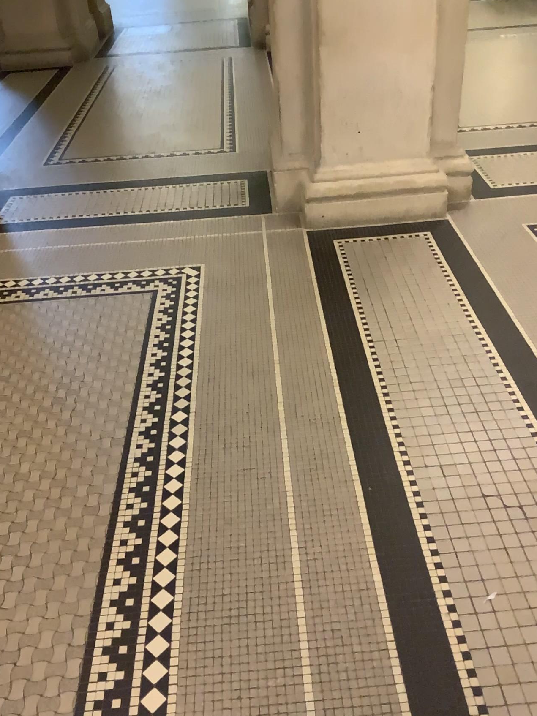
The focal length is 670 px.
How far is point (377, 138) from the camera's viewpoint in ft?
10.5

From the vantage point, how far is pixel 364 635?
1576 millimetres

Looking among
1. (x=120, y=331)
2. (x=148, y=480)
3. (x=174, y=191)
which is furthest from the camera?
(x=174, y=191)

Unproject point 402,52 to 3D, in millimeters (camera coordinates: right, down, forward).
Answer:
(600, -1369, 2973)

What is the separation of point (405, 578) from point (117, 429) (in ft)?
3.45

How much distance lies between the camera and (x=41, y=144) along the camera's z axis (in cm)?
465

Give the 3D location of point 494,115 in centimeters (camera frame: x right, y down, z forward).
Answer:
(156, -167, 458)

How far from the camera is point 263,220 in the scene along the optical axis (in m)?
3.48

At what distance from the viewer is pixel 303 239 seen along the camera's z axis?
10.8 ft

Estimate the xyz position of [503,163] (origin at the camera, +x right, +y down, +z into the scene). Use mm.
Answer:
(1373, -1135, 3875)

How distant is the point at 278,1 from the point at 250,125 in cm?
173

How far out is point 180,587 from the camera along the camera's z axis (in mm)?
1729

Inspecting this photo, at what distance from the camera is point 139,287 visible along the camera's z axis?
301cm

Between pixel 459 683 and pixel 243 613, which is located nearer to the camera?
pixel 459 683

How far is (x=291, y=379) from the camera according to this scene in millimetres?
2396

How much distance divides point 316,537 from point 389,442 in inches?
17.0

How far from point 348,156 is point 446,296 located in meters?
0.93

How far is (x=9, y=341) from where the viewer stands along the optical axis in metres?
2.74

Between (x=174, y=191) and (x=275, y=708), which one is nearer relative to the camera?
(x=275, y=708)

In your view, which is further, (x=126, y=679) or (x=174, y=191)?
(x=174, y=191)

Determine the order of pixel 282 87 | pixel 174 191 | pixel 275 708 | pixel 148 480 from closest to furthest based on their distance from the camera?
pixel 275 708, pixel 148 480, pixel 282 87, pixel 174 191

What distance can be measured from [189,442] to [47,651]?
748 mm

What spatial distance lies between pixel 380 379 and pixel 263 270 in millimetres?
947
